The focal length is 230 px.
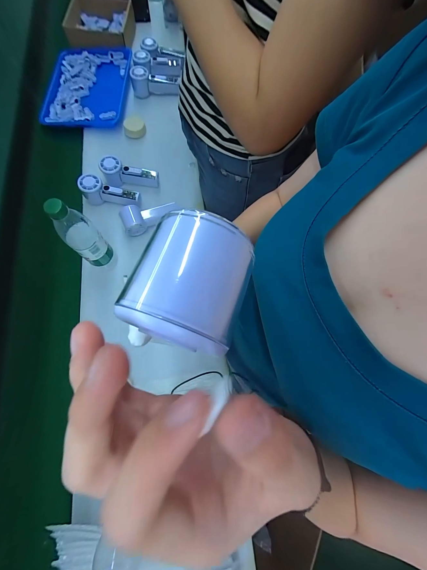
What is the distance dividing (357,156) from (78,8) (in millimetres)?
1252

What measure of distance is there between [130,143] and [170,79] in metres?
0.241

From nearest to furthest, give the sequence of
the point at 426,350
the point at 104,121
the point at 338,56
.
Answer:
the point at 426,350 < the point at 338,56 < the point at 104,121

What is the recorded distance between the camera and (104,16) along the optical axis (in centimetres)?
83.5

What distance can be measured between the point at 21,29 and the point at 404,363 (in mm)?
1707

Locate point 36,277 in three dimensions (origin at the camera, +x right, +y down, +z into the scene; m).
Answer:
(-0.631, -0.024, 0.768)

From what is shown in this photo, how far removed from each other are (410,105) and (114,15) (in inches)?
47.46

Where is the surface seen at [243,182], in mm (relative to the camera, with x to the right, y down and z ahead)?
(60, -212, 477)

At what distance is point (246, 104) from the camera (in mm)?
296

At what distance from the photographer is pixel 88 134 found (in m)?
0.713

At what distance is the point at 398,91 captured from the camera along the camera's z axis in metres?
0.152

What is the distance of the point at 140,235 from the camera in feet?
1.951

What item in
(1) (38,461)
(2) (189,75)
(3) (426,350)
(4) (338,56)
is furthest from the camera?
(1) (38,461)

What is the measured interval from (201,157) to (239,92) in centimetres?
21.7

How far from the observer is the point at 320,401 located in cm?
16.2

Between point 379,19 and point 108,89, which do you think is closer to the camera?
point 379,19

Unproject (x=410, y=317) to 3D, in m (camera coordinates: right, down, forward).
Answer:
(0.115, 0.019, 0.138)

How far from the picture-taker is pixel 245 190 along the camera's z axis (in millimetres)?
492

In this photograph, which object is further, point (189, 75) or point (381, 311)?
point (189, 75)

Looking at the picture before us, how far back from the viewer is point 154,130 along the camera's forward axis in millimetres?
771

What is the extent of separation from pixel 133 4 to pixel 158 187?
0.779 meters

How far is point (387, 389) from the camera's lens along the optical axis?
0.134 m

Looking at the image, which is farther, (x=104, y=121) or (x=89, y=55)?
(x=89, y=55)
